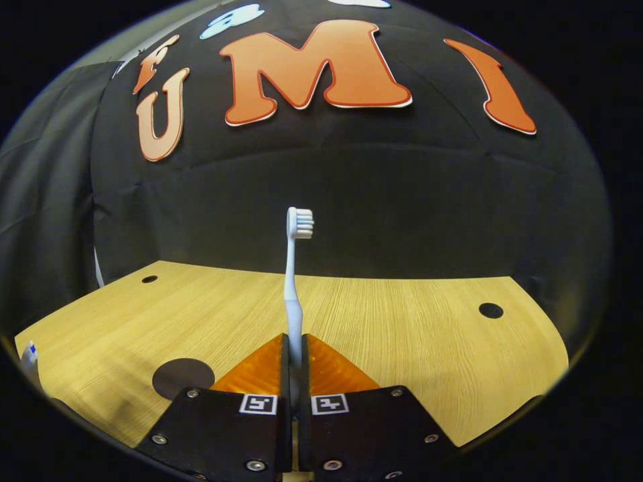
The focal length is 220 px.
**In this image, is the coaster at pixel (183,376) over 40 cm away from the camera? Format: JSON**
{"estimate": false}

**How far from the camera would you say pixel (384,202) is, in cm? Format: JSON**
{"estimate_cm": 36.6}

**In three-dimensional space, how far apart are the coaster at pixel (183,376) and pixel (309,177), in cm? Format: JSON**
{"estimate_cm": 41.2}

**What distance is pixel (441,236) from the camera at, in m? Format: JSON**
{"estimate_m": 0.367}

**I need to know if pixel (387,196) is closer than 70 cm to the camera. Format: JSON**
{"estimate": true}

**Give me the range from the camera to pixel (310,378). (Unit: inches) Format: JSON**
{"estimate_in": 3.3}

